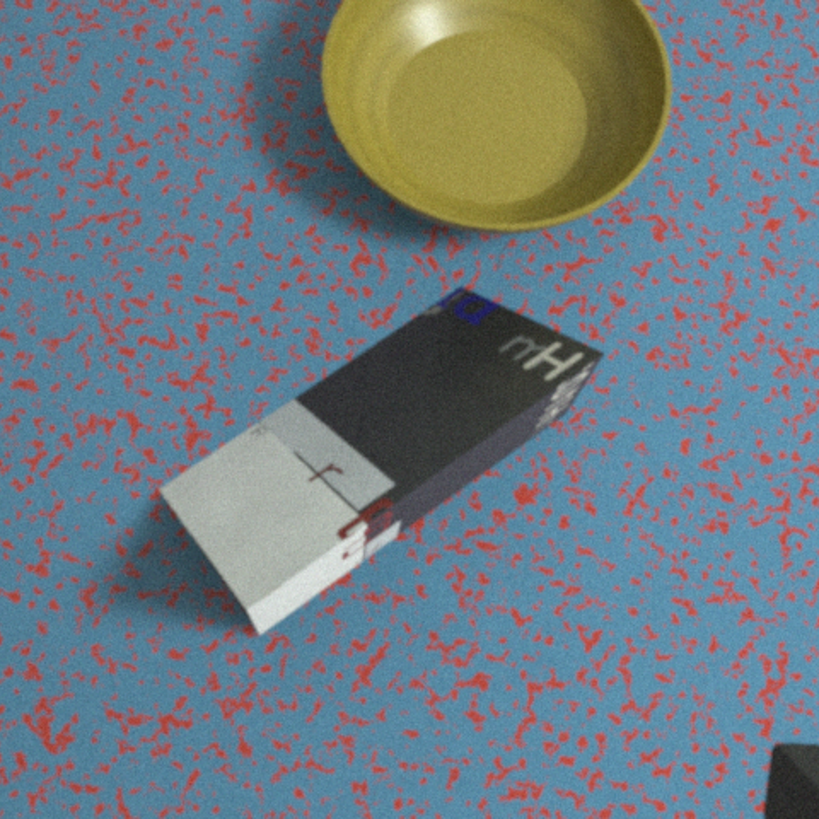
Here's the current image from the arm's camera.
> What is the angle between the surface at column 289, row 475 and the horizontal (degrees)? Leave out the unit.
44
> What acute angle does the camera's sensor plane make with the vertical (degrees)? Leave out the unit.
71
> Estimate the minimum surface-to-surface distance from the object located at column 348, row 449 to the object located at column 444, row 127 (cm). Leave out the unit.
1.5
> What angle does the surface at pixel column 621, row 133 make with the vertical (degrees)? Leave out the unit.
48
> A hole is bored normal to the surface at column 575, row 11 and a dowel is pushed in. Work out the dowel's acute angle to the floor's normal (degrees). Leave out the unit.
45
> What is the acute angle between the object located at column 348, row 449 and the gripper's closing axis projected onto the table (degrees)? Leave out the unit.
36
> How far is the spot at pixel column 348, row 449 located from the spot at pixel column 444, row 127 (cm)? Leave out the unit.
9.9
